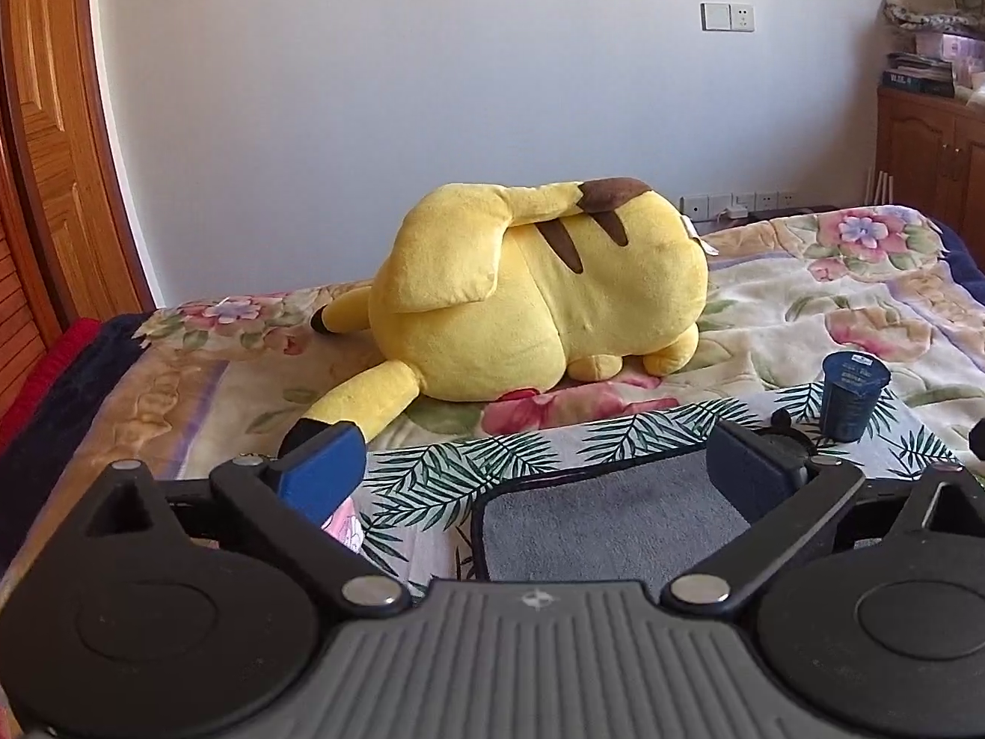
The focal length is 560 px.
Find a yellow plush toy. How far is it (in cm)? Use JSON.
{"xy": [499, 291], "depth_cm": 56.1}
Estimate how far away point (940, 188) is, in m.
1.321
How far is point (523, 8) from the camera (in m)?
1.348
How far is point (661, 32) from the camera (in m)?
1.409
